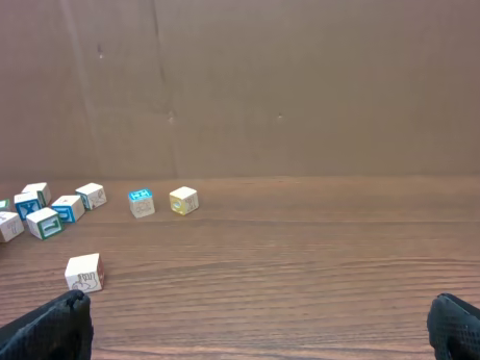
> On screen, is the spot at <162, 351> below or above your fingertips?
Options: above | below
below
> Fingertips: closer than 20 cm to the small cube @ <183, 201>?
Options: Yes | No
No
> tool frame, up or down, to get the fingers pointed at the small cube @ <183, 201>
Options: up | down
down
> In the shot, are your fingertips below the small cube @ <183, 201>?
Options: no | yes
yes
